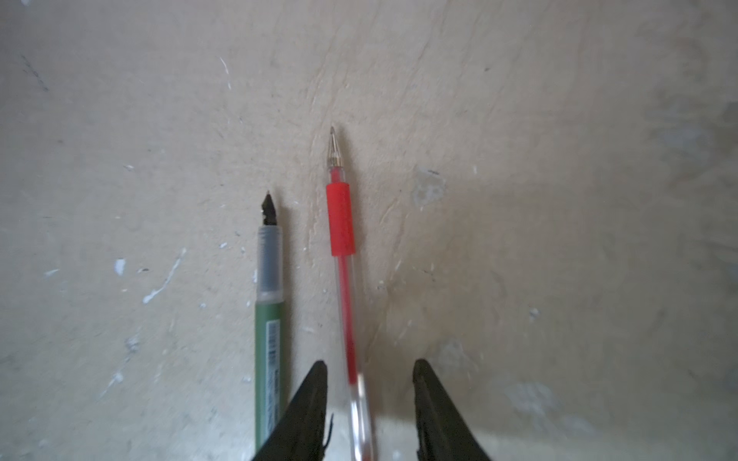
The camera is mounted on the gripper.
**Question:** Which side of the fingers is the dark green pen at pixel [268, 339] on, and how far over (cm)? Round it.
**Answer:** 4 centimetres left

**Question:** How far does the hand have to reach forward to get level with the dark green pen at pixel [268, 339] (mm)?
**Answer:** 12 millimetres

